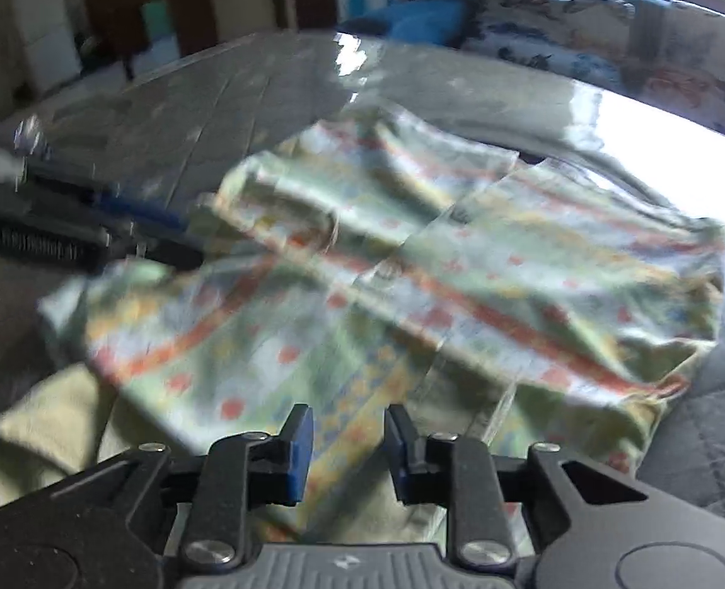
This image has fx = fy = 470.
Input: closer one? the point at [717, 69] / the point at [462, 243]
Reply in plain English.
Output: Of the point at [462, 243] and the point at [717, 69], the one nearer the lens is the point at [462, 243].
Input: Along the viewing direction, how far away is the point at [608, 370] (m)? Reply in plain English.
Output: The camera sees the point at [608, 370] at a depth of 0.192 m.
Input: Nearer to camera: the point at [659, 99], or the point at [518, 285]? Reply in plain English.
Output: Between the point at [659, 99] and the point at [518, 285], the one that comes first in depth is the point at [518, 285].
